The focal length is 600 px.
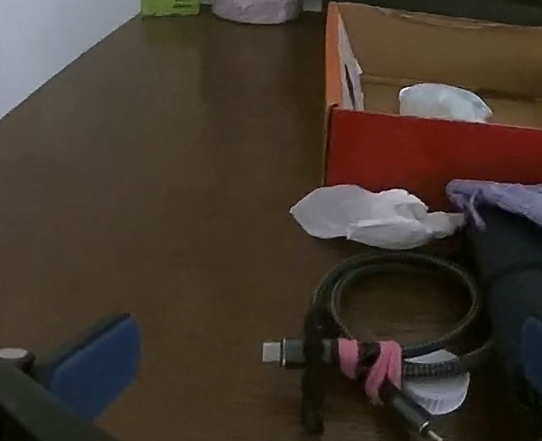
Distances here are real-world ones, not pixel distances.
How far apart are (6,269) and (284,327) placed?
0.487 ft

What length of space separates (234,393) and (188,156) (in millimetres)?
203

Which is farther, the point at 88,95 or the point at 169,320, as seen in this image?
the point at 88,95

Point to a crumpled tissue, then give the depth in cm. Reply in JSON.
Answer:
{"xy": [370, 214], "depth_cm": 28.0}

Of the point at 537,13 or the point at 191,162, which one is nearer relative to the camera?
the point at 191,162

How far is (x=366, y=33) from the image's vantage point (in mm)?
489

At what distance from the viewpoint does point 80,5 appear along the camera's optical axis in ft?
2.635

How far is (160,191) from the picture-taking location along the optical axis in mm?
365

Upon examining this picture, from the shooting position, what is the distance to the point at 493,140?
28.9 centimetres

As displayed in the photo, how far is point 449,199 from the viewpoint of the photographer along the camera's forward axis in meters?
0.290

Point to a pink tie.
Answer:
(385, 365)

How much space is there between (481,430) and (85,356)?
17.0 centimetres

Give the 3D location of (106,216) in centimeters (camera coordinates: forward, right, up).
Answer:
(33.9, -9.5, 0.1)

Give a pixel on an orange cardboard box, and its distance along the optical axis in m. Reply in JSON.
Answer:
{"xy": [539, 158], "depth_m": 0.291}

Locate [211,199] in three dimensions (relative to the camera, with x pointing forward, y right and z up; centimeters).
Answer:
(35.7, -3.6, 1.2)

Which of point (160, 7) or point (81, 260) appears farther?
point (160, 7)

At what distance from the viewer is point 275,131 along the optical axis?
17.11 inches

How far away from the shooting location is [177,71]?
1.748 feet

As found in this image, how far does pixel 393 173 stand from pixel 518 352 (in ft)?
0.442

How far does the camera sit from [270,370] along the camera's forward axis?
0.249m
